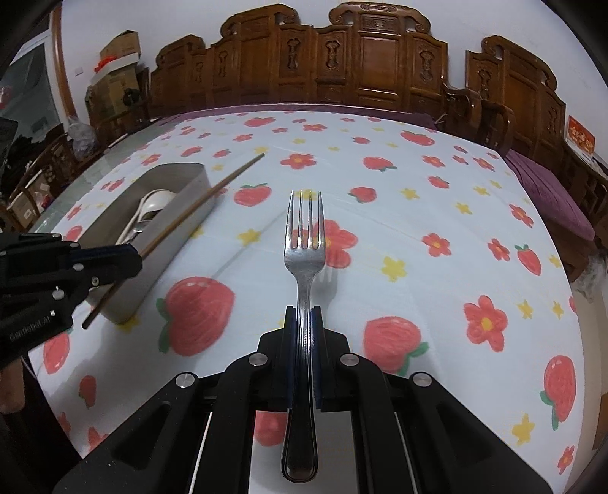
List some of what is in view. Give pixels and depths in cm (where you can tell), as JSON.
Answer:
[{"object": "shiny stainless-steel four-tined fork", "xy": [304, 258], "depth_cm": 15.0}, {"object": "held chopstick", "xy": [198, 205]}]

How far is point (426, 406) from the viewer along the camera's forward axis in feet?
0.174

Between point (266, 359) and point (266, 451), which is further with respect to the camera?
point (266, 451)

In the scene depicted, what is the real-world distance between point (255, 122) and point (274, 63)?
87.3 centimetres

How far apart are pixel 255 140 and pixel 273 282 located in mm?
346

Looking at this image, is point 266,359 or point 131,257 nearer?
point 266,359

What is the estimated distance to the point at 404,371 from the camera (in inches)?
5.71

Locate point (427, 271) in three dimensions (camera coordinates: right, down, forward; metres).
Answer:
(0.119, 0.014, 0.201)

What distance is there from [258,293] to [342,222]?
118mm

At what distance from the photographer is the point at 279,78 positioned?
102.9cm

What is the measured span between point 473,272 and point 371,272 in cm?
11.5

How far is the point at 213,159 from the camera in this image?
0.387 m

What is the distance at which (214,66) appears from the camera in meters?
1.070

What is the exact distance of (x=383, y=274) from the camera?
20.3cm

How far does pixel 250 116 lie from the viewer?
571 millimetres

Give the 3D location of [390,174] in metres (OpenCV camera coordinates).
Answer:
(0.129, -0.120, 0.313)

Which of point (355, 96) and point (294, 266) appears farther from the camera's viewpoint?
point (355, 96)

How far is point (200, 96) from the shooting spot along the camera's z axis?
1.222 m
